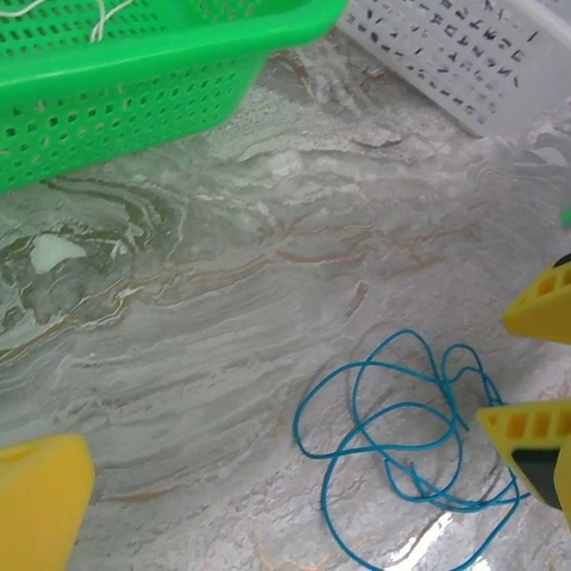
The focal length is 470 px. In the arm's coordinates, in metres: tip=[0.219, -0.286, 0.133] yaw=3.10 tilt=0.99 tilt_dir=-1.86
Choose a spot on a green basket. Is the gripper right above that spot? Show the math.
Green basket: pixel (33, 118)
Spot straight below the gripper: (223, 502)
Gap right in the picture ~ -0.090 m
Gap up in the picture ~ 0.116 m
Picture right, in the arm's axes = (cos(yaw), sin(yaw)) = (cos(3.10), sin(3.10)) = (-0.999, 0.042)
Picture up, in the arm's axes = (-sin(yaw), cos(yaw)) = (-0.042, -0.999)
Move = gap right * picture right + gap up * picture up = -0.090 * (-0.999, 0.042) + 0.116 * (-0.042, -0.999) = (0.085, -0.120) m
Target = tip + move = (0.219, -0.286) + (0.085, -0.120) = (0.304, -0.406) m
Distance to move = sqrt(0.085**2 + (-0.120)**2) = 0.147 m
Lined up (within 0.02 m)? 0.147 >= 0.02, so no
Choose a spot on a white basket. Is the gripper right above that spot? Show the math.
White basket: pixel (494, 62)
Spot straight below the gripper: (223, 502)
Gap right in the picture ~ 0.131 m
Gap up in the picture ~ 0.245 m
Picture right, in the arm's axes = (cos(yaw), sin(yaw)) = (cos(3.10), sin(3.10)) = (-0.999, 0.042)
Picture up, in the arm's axes = (-sin(yaw), cos(yaw)) = (-0.042, -0.999)
Move = gap right * picture right + gap up * picture up = 0.131 * (-0.999, 0.042) + 0.245 * (-0.042, -0.999) = (-0.141, -0.239) m
Target = tip + move = (0.219, -0.286) + (-0.141, -0.239) = (0.078, -0.525) m
Distance to move = sqrt((-0.141)**2 + (-0.239)**2) = 0.277 m
Lined up (within 0.02 m)? 0.277 >= 0.02, so no
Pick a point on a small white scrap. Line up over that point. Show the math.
Small white scrap: pixel (52, 249)
Spot straight below the gripper: (223, 502)
Gap right in the picture ~ -0.087 m
Gap up in the picture ~ 0.100 m
Picture right, in the arm's axes = (cos(yaw), sin(yaw)) = (cos(3.10), sin(3.10)) = (-0.999, 0.042)
Picture up, in the arm's axes = (-sin(yaw), cos(yaw)) = (-0.042, -0.999)
Move = gap right * picture right + gap up * picture up = -0.087 * (-0.999, 0.042) + 0.100 * (-0.042, -0.999) = (0.083, -0.104) m
Target = tip + move = (0.219, -0.286) + (0.083, -0.104) = (0.302, -0.390) m
Distance to move = sqrt(0.083**2 + (-0.104)**2) = 0.133 m
Already lined up (within 0.02 m)? 0.133 >= 0.02, so no
